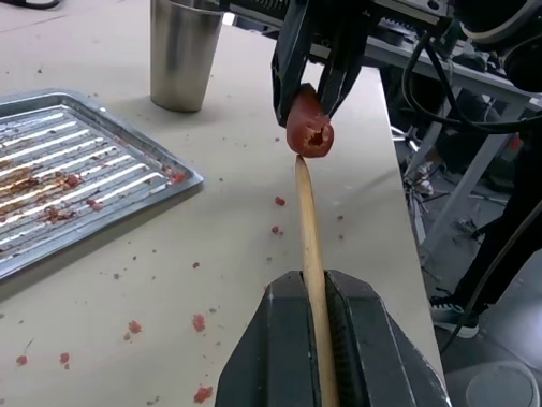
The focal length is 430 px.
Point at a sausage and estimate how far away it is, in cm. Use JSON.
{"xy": [308, 126], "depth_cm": 15.9}
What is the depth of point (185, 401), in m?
0.18
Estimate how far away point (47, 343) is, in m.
0.18
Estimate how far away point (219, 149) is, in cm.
35.5
